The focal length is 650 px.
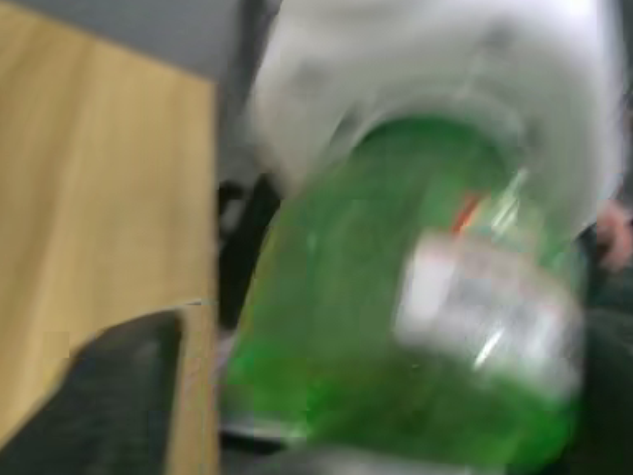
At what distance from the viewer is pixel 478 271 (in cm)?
7.7

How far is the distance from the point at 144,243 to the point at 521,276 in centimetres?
35.9

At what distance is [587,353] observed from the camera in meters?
0.079

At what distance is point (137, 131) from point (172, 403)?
1.439 feet

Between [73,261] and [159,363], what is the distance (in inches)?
12.61

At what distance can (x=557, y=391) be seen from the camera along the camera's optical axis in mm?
75

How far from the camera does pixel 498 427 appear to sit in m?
0.074

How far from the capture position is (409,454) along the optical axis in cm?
7.8

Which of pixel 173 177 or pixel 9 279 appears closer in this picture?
pixel 9 279

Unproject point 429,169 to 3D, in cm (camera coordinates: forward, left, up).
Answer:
(8.5, -1.4, 0.9)

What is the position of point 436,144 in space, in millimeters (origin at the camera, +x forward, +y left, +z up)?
(87, -16, 12)

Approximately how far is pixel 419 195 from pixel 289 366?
0.027 meters

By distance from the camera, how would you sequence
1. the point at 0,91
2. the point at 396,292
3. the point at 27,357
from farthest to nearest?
the point at 0,91
the point at 27,357
the point at 396,292

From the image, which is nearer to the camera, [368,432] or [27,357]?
[368,432]

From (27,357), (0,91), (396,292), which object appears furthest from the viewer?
(0,91)

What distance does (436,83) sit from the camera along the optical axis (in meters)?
0.092

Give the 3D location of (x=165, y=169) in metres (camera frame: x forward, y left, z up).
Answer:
(0.478, 0.111, 0.050)

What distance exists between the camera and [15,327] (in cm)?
32.8

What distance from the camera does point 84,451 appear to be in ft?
0.206

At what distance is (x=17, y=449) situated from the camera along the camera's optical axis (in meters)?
0.064

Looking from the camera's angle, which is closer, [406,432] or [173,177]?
[406,432]
